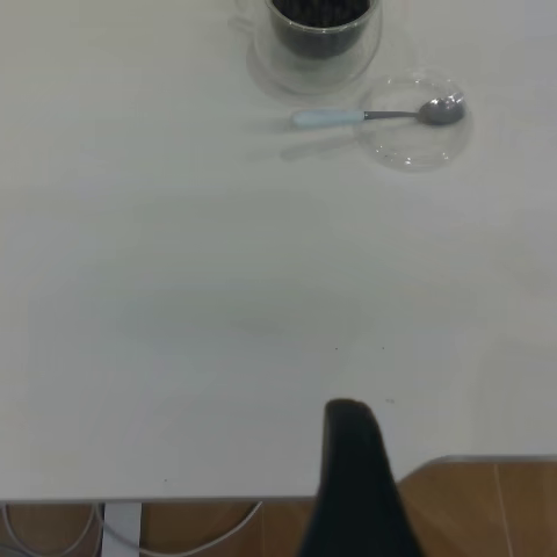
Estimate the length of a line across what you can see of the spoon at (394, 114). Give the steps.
Actual span ≈ 13.2 cm
Opposite edges: (294, 126), (464, 107)
Span in pixels = √((464 − 294)² + (126 − 107)²) = 171 px
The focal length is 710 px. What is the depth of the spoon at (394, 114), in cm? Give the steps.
Distance from the camera = focal length × actual span / span in pixels = 710 × 13.2 / 171 = 54.8 cm
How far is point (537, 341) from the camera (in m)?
0.482
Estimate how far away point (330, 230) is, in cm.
52.0
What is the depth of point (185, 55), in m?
0.592
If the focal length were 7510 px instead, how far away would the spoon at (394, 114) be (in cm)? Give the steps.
Distance from the camera = focal length × actual span / span in pixels = 7510 × 13.2 / 171 = 579.7 cm
